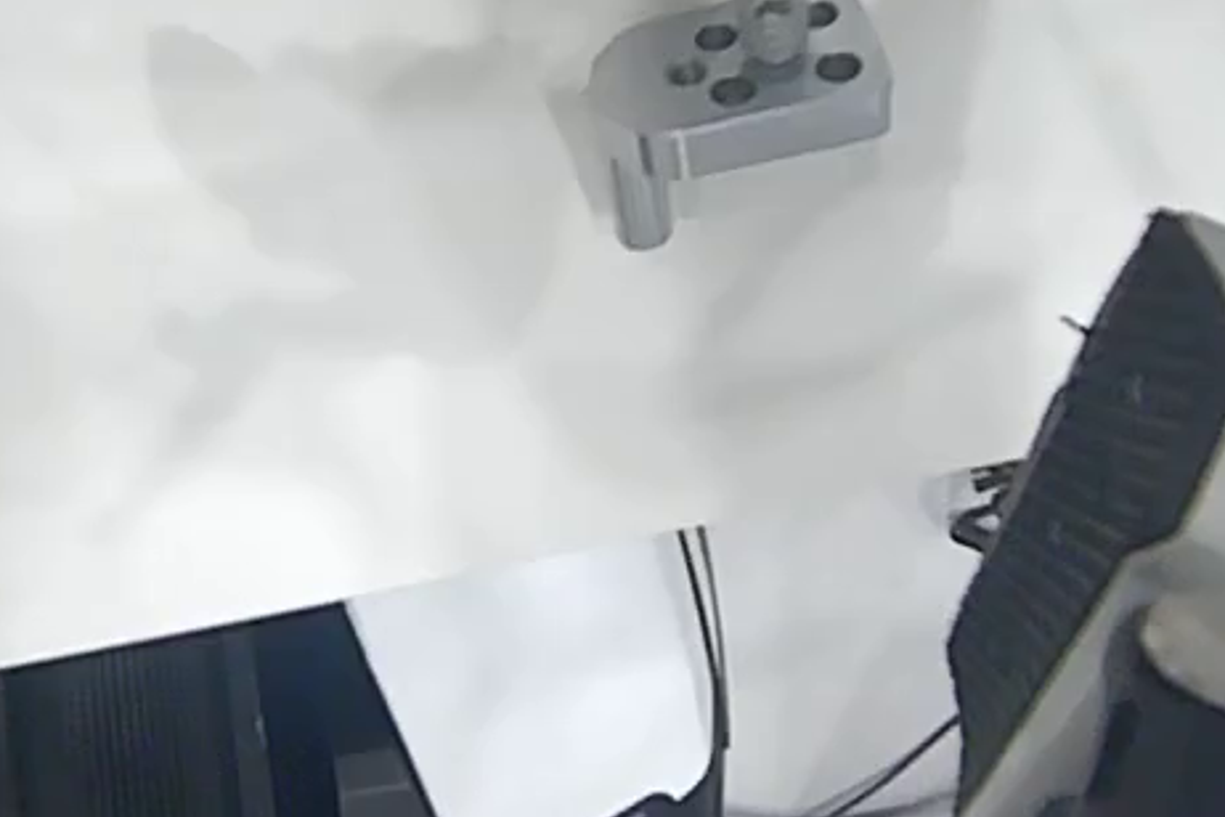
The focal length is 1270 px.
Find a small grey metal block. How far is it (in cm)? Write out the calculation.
Location: (778, 70)
Opposite edges: (609, 154), (870, 25)
Size in pixels = √((870 − 609)² + (154 − 25)²) = 291 px
Actual size ≈ 4.3 cm
Distance = focal length × actual size / size in pixels = 1270 × 4.3 / 291 = 18.8 cm
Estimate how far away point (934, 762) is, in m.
1.120
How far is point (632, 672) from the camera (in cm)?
62.6
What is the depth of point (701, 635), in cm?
64.4
